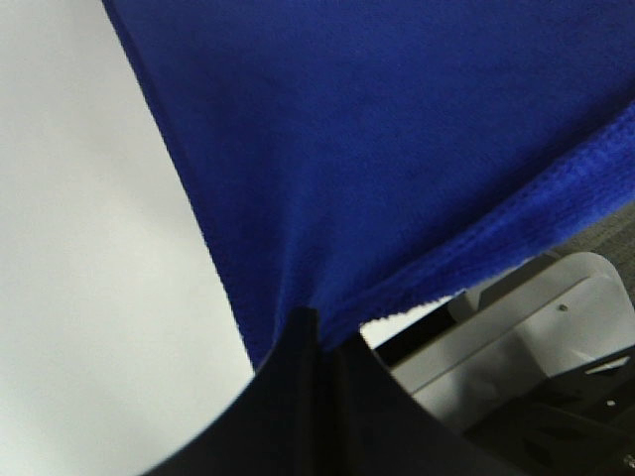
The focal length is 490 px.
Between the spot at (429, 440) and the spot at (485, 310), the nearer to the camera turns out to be the spot at (429, 440).
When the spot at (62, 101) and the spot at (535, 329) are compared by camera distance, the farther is the spot at (535, 329).
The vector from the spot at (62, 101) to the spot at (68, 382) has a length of 17.6 centimeters.
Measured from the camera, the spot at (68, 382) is 31.6 centimeters away.
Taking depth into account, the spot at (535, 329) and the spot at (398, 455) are 66.4 centimeters apart.
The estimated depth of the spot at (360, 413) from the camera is 7.4 centimeters.
